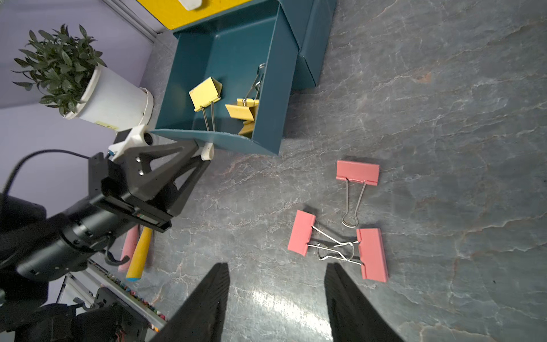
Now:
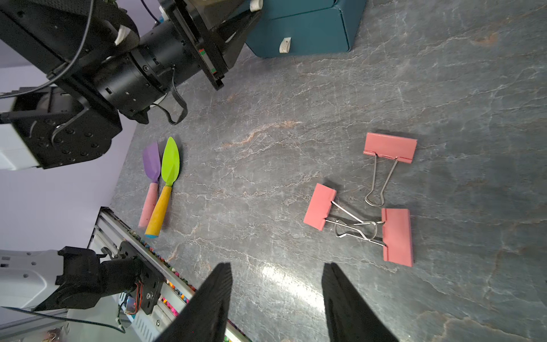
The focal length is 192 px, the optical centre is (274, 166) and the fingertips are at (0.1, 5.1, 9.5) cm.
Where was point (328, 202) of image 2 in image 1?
[309, 227]
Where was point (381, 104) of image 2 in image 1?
[347, 133]
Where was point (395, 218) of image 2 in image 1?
[368, 237]
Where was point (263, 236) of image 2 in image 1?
[251, 266]
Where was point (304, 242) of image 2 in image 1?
[290, 268]
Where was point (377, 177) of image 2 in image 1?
[350, 200]
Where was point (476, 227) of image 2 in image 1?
[435, 238]
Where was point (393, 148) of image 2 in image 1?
[360, 173]
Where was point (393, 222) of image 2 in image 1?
[367, 241]
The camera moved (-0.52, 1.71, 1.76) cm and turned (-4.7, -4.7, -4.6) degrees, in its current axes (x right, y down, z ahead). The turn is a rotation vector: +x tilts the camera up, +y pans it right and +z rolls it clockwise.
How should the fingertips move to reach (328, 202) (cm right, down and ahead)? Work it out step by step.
In image 1: (309, 227)
Lens distortion: small, but non-square pixels can throw off triangulation
Depth: about 23.8 cm
Right of the camera: about 6.7 cm
Down from the camera: about 4.1 cm
From the fingertips = (right, down, depth) - fingertips = (6.7, 4.1, 23.8) - (0.1, 5.1, 9.5) = (6.6, -1.0, 14.3) cm
Between the fingers? no
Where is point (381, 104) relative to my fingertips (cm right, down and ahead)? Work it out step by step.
In image 1: (347, 133)
Lens distortion: small, but non-square pixels can throw off triangulation
Depth: about 24.6 cm
Right of the camera: about 13.6 cm
Down from the camera: about -7.4 cm
From the fingertips = (right, down, depth) - fingertips = (13.6, -7.4, 24.6) - (0.1, 5.1, 9.5) = (13.5, -12.5, 15.1) cm
Between the fingers? no
